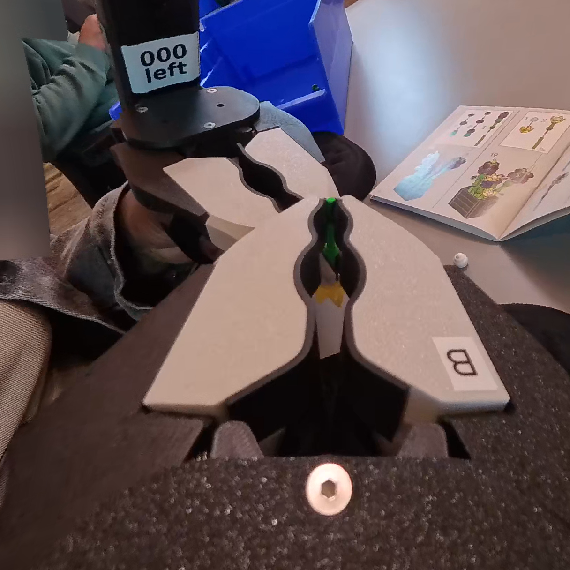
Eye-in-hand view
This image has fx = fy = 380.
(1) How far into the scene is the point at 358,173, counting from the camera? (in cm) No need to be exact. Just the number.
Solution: 27
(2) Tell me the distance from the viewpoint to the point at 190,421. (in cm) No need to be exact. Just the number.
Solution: 7
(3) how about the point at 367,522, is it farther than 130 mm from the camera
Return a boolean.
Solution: False
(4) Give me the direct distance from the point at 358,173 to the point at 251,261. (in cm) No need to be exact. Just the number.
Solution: 20
